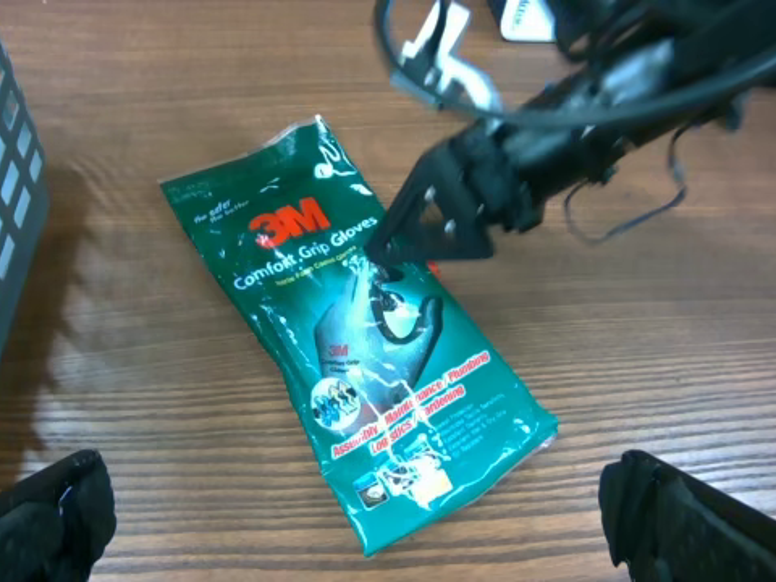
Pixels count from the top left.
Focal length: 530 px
For the fingertips to be even with the package @ [422, 419], the arm must advance 178 millimeters.
I need to move sideways to line up with the package @ [422, 419], and the move is 35 millimeters right.
